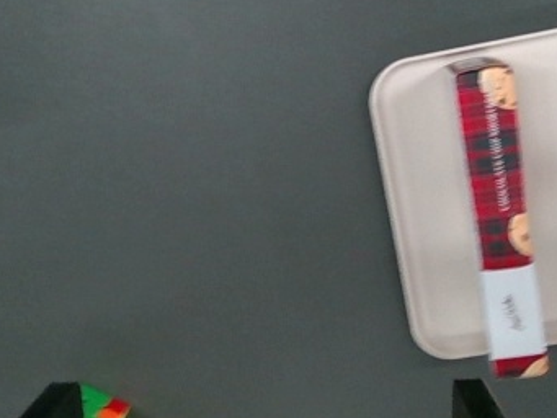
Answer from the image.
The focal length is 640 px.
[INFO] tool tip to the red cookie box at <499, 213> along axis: 11.1 inches
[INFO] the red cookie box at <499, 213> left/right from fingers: 5.8 inches right
